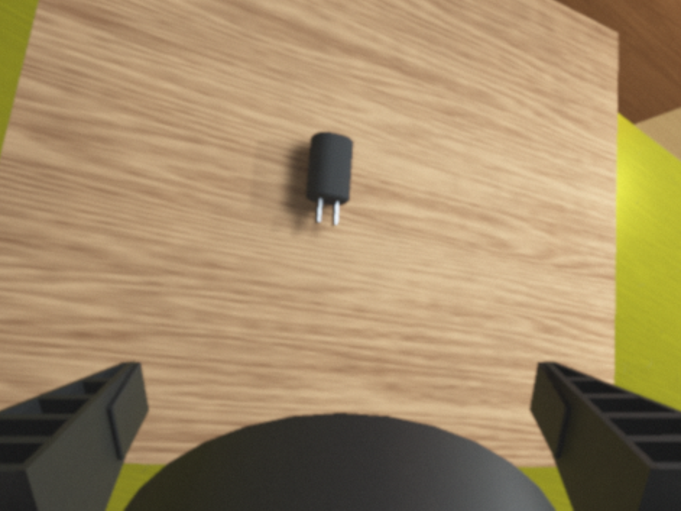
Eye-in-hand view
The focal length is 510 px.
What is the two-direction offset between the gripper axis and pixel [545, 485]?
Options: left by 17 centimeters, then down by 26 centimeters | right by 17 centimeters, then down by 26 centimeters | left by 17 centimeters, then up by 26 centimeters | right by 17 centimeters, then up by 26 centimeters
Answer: right by 17 centimeters, then down by 26 centimeters
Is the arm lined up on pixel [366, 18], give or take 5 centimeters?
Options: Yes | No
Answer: No
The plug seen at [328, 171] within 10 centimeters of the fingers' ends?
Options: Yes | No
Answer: No
